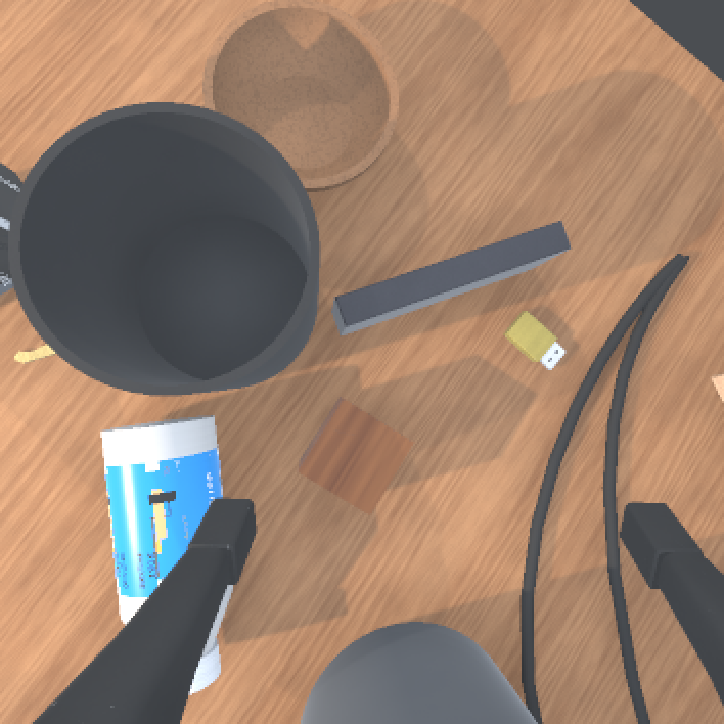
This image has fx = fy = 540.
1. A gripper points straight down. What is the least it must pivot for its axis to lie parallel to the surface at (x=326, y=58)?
41 degrees.
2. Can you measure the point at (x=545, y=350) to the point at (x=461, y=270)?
8 cm.
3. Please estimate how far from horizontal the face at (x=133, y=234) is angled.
90 degrees.
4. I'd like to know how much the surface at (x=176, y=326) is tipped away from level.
0 degrees.
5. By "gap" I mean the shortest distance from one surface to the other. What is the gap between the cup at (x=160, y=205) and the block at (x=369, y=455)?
3 cm.
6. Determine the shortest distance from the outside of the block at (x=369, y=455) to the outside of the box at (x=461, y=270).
3 cm.
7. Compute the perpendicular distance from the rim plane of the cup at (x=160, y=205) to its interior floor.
11 cm.
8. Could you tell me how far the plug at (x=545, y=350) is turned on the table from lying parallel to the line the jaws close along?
40 degrees.
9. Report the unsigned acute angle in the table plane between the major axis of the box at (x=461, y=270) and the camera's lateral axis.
20 degrees.
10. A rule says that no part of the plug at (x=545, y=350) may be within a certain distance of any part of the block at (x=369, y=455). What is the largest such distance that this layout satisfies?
8 cm.
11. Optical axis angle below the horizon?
85 degrees.
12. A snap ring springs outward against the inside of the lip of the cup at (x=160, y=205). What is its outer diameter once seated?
9 cm.
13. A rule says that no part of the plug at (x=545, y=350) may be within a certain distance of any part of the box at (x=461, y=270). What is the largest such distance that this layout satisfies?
2 cm.
